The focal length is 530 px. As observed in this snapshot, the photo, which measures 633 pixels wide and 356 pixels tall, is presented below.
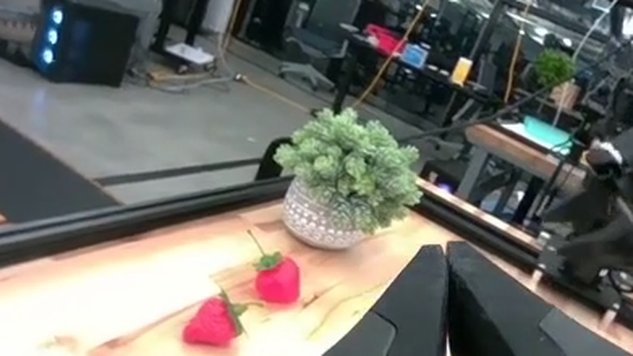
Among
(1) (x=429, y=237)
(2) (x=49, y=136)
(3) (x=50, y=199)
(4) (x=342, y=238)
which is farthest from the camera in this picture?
(2) (x=49, y=136)

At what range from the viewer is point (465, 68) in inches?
161.73

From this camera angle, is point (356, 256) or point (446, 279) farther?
point (356, 256)

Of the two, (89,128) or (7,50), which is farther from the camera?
(7,50)

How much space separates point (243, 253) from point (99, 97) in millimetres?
2941

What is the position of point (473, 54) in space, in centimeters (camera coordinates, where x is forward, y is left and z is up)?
(438.1, -136.2, 107.1)

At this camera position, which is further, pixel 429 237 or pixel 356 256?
pixel 429 237

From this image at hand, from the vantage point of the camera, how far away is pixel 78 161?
236.2 centimetres

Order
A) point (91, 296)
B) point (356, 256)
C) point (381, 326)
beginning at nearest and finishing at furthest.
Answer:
point (381, 326)
point (91, 296)
point (356, 256)

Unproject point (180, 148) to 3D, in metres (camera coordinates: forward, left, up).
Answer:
(2.891, 0.698, 0.158)

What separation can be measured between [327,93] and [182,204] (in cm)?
447.3

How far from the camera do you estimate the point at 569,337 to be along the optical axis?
0.062m

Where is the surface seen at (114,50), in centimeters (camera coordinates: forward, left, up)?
(329.3, 117.6, 75.3)

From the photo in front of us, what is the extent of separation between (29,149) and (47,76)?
3.179 feet

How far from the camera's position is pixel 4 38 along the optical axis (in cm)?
318.3

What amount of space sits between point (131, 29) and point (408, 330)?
3.531 m

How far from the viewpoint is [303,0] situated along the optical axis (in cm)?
488.9

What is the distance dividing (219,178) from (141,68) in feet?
4.719

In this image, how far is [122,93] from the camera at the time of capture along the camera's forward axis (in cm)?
339.1

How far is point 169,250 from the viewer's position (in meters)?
0.469

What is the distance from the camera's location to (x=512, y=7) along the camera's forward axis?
14.000 ft

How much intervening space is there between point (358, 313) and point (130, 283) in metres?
0.189

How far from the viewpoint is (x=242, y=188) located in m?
0.602
